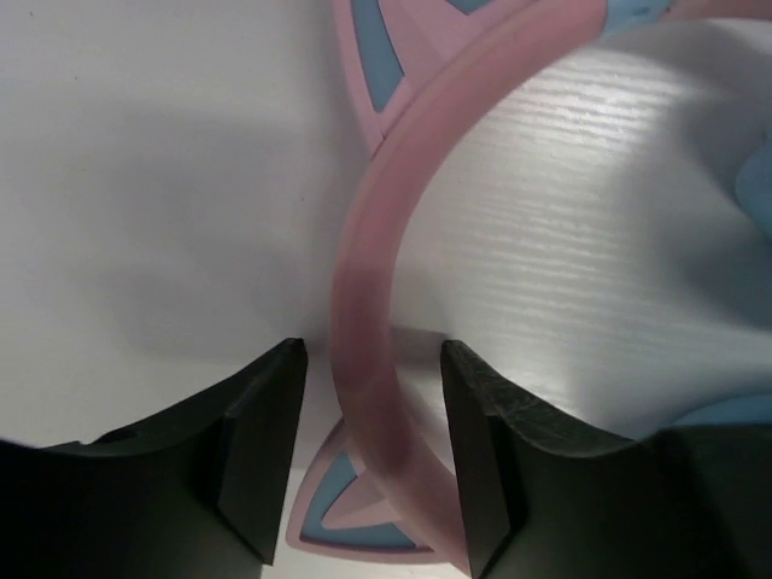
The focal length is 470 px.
how much do we shift the wrist sideways to center the fingers on the pink cat-ear headband
Report lengths in millimeters. A rough figure will do. Write numbers in words. fifteen millimetres right
How far back from the lens is the pink cat-ear headband, in millimeters? A rough figure will do. Write numbers in words. one hundred five millimetres
